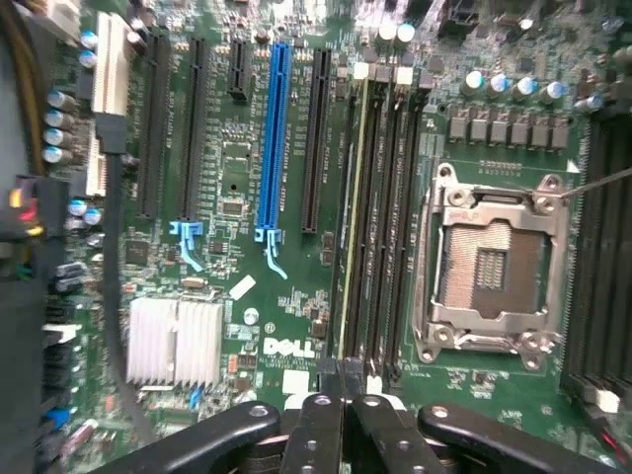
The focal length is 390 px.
Operator: In the picture, is moving to the CPU socket from the centre a move away from or towards the left edge?
Robot: away from
Operator: To look directly at the CPU socket, should a person facing the camera head-on turn left or right?
Robot: left
Operator: If this image were projected onto a see-through screen, is the silver heatsink on the right or left for viewers on the projector's side?
Robot: left
